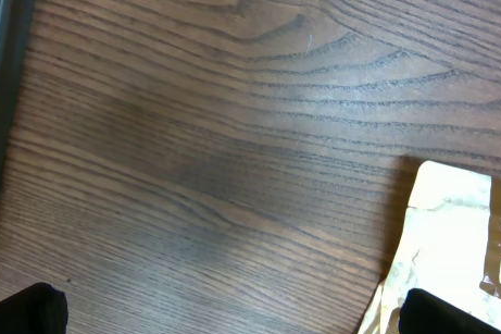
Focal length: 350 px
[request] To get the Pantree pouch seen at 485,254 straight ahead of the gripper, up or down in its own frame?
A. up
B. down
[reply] B
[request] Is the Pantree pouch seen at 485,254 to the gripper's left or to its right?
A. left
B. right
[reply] B
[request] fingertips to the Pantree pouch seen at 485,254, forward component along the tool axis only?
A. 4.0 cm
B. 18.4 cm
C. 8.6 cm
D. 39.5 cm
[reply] C
